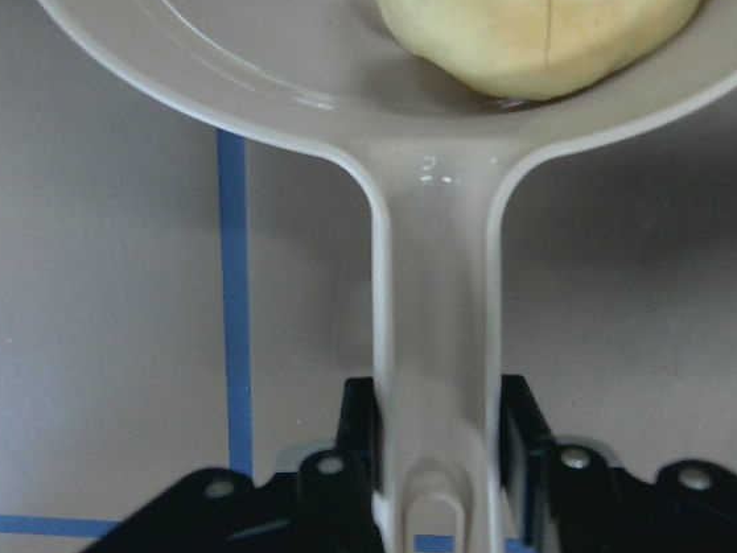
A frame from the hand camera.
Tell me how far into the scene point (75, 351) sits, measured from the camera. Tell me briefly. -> Close to 25.0 cm.
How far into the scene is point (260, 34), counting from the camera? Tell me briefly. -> Roughly 18.9 cm.
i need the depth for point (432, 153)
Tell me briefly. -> Its depth is about 15.5 cm.
